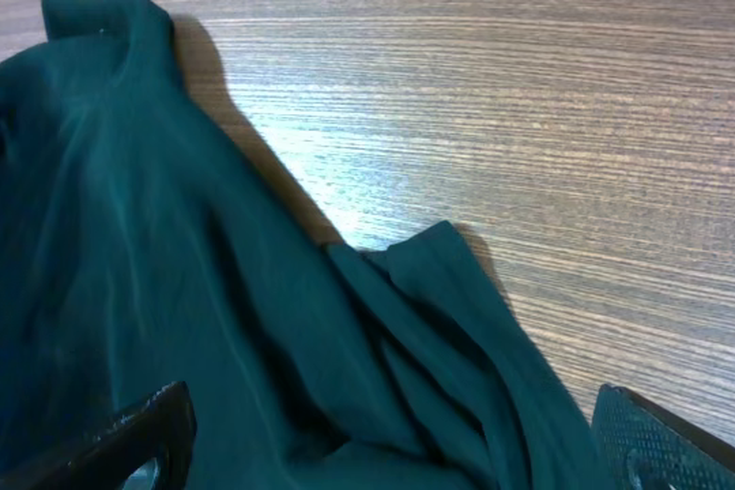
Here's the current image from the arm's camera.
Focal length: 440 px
Input: how much to nudge the hand left or right for the cloth near (355,358)
Roughly is fine. Tell me briefly.
Output: Close to 2 cm left.
Input: Tool tip moves 4 cm along its heading. Still short of the cloth near (355,358) afterwards? Answer yes or no.
Output: Yes.
